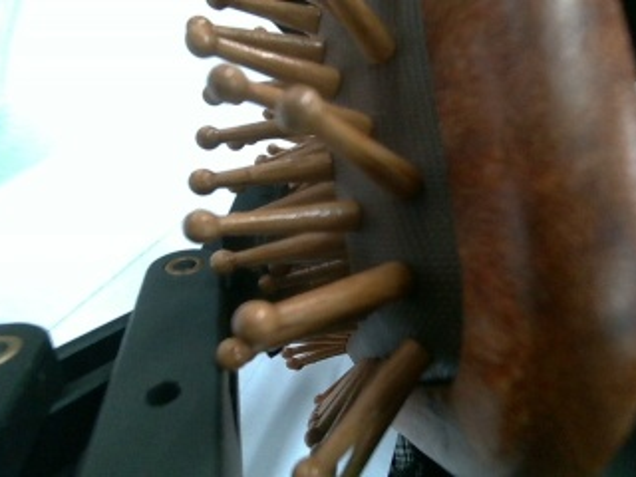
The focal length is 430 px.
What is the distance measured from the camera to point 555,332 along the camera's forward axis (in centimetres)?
4.7

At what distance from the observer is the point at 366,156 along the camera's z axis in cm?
6.5

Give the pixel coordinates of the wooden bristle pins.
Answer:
(303, 213)

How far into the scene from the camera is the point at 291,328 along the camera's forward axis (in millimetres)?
63

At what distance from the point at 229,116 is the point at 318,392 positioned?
226 mm

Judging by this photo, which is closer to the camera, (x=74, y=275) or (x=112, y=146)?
(x=74, y=275)

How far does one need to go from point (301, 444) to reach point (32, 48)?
11.38 inches

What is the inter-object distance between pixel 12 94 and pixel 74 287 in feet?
0.401

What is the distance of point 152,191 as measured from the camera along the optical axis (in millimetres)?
274

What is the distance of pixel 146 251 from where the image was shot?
0.820 ft

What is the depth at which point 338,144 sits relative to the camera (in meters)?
0.066

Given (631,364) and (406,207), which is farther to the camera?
(406,207)

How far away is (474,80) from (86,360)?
79 millimetres

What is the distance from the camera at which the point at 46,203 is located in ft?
0.758

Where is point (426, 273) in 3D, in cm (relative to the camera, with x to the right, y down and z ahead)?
(1.7, 0.5, 6.6)

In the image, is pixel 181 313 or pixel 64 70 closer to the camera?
pixel 181 313

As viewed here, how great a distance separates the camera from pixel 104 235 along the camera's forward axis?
241 mm

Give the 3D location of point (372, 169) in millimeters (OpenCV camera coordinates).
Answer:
(8, -10, 66)
